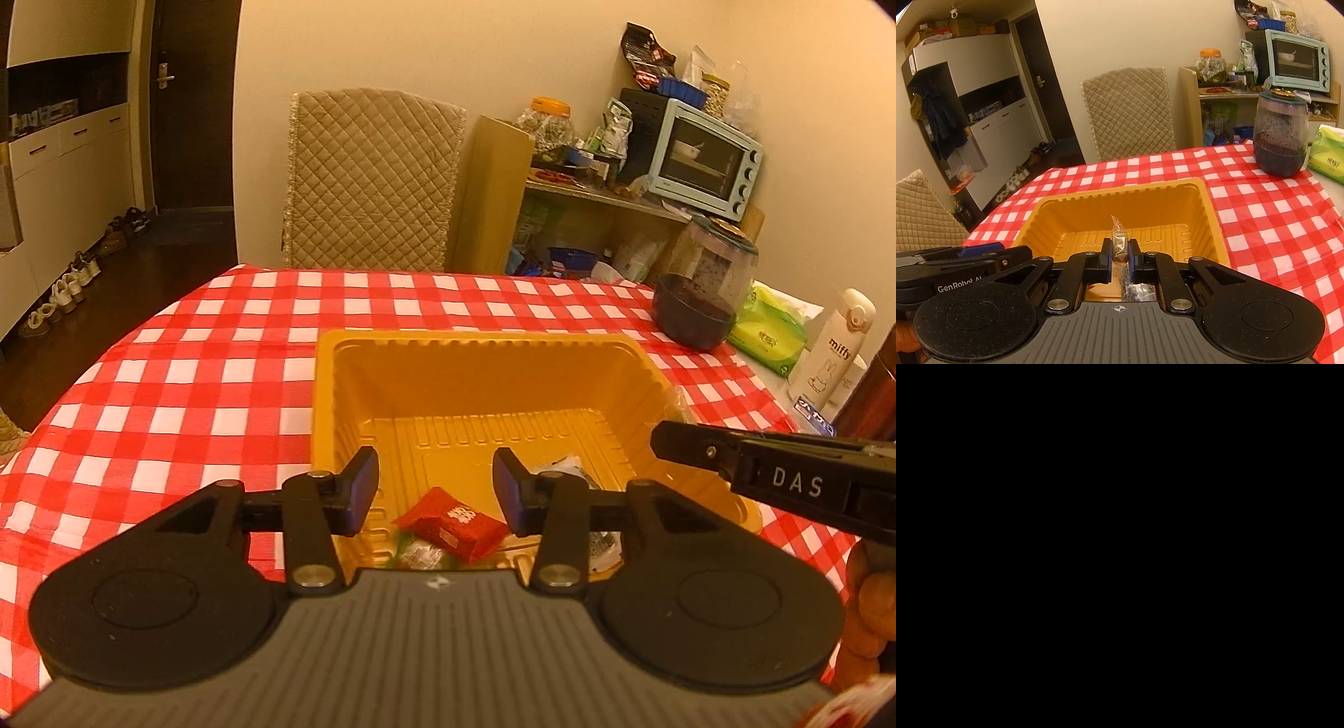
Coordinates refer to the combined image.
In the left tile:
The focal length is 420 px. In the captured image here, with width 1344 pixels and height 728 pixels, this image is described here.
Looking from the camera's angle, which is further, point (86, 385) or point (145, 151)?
point (145, 151)

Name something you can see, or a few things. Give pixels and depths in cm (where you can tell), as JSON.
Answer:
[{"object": "red-and-white checked tablecloth", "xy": [213, 359], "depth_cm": 34.3}, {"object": "green-and-clear wrapped sweet", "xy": [417, 554]}, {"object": "red foil-wrapped sweet", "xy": [454, 520], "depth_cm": 22.9}, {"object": "dark clear-wrapped packet", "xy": [565, 468]}, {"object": "yellow moulded plastic tray", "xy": [331, 404], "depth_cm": 24.3}]

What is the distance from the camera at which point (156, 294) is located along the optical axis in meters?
1.695

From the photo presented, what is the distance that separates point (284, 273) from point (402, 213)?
0.623 meters

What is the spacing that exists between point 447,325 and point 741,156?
1249 mm

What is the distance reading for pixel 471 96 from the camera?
3.526 feet

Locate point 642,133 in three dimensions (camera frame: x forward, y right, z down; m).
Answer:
(0.996, 0.603, -0.647)

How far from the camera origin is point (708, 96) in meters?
0.838

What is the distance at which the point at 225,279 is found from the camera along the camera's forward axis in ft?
1.499

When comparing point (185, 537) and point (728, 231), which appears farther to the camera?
point (728, 231)

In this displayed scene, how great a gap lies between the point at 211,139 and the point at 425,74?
6.626 ft

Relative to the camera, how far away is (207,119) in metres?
2.152

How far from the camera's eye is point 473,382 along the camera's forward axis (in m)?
0.331

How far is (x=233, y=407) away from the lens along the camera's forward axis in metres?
0.306

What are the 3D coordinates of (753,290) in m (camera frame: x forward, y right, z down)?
(0.502, 0.486, -0.099)

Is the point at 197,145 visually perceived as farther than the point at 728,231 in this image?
Yes

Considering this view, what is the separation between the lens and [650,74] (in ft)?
3.063

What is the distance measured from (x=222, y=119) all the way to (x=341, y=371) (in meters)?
2.788
